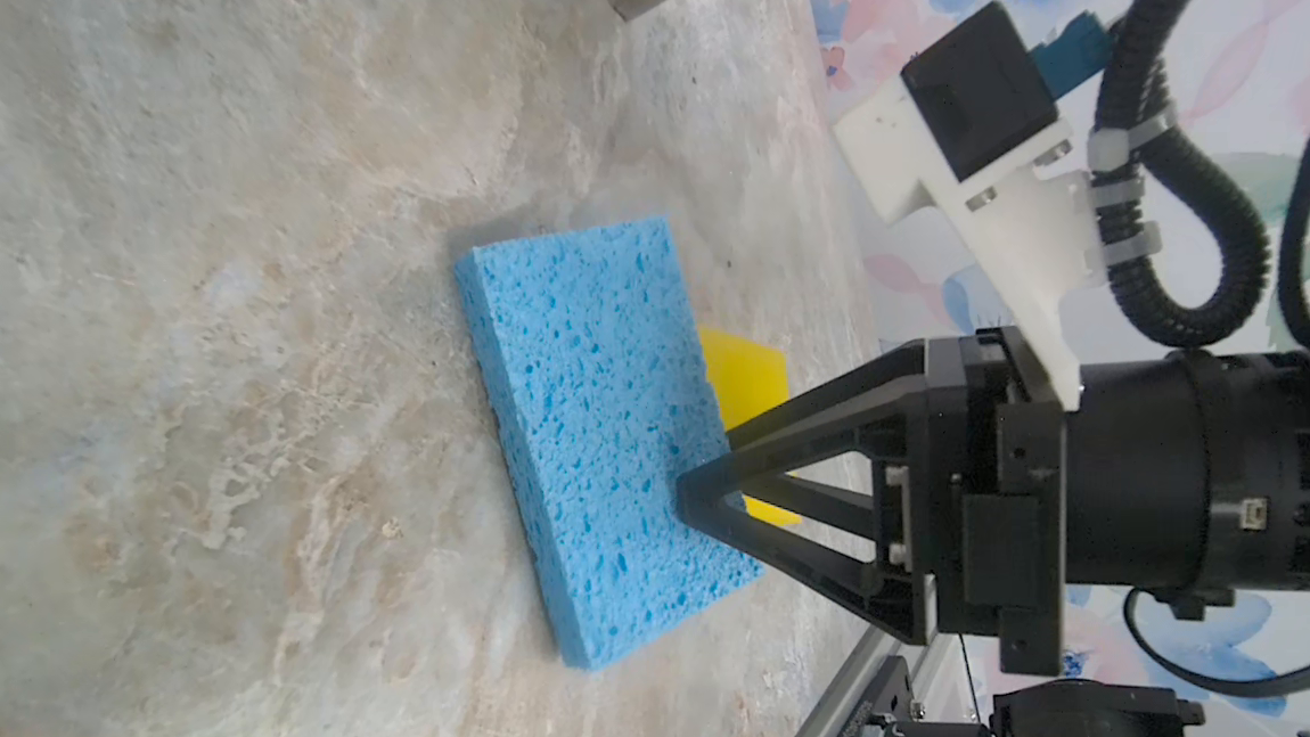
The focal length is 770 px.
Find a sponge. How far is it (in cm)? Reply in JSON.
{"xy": [576, 304], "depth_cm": 23.5}
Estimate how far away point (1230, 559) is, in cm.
18.3
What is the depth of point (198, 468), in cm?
15.8
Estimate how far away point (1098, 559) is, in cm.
19.6
